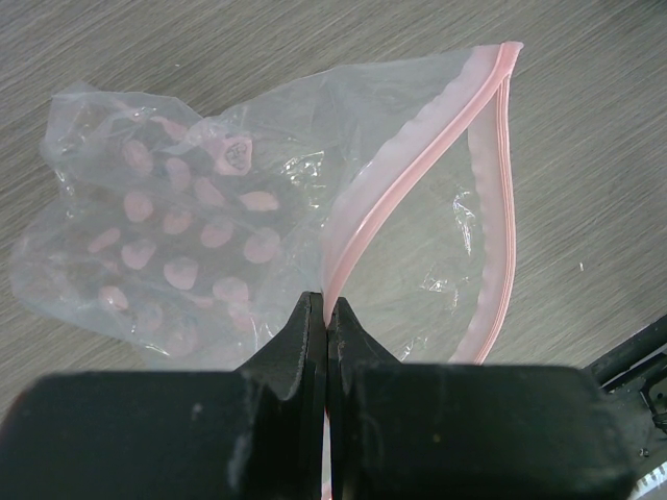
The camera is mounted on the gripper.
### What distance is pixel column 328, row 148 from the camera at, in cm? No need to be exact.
35

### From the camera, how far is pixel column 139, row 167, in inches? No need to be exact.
13

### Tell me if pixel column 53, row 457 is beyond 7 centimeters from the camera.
No

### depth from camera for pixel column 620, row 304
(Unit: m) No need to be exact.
0.41

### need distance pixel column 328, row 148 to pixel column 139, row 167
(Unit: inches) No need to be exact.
6

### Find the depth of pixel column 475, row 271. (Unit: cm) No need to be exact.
39

